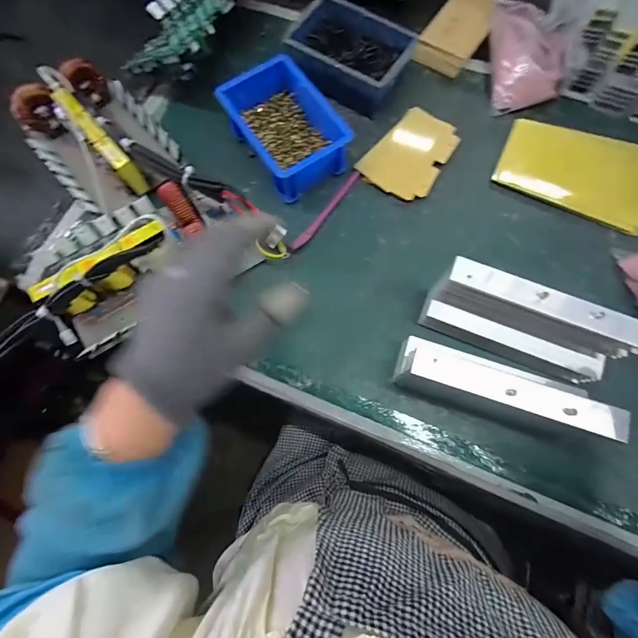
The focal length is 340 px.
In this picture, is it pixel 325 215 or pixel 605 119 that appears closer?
pixel 325 215

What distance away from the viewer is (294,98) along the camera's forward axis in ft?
1.42

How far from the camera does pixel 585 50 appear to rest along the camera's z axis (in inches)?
16.06

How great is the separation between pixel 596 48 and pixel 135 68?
1.827 ft

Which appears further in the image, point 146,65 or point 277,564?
point 146,65

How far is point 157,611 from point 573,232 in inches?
19.63

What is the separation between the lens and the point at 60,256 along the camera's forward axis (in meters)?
0.39

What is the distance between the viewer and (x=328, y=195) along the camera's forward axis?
1.363ft

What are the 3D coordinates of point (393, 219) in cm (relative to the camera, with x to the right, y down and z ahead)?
(8.7, -11.7, 40.5)

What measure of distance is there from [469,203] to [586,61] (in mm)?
224

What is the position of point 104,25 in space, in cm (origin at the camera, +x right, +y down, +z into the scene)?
(-36.5, -49.9, 58.6)

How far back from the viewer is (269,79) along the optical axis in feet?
1.36

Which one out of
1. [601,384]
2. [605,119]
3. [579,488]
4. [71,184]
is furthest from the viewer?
[605,119]

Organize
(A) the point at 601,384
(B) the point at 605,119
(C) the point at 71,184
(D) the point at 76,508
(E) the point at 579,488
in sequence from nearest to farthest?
(D) the point at 76,508, (E) the point at 579,488, (A) the point at 601,384, (C) the point at 71,184, (B) the point at 605,119

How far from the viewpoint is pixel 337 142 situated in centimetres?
38.5

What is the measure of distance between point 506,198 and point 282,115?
291 millimetres

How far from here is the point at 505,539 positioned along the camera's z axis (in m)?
0.81

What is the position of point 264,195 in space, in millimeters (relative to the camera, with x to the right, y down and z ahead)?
(-66, -150, 418)

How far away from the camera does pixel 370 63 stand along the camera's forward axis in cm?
43.6

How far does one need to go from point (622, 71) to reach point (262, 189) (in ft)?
1.47

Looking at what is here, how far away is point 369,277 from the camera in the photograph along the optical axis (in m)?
0.40

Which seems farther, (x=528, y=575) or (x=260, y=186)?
(x=528, y=575)

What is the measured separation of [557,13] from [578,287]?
33.3 centimetres
